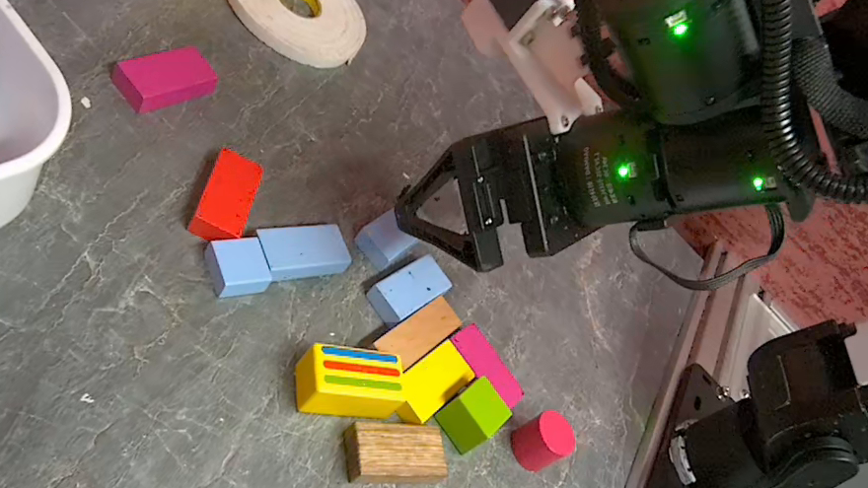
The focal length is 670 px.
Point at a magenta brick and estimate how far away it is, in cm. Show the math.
Position in the image: (166, 79)
Edges: (118, 90), (212, 70)
Size in pixels = sqrt((212 - 118)^2 + (90 - 70)^2) = 96 px
Real size: about 6.3 cm
Depth = focal length * real size / size in pixels = 670 * 6.3 / 96 = 44.0 cm
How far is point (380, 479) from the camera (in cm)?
37.8
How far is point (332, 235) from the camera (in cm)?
44.0
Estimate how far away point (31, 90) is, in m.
0.333
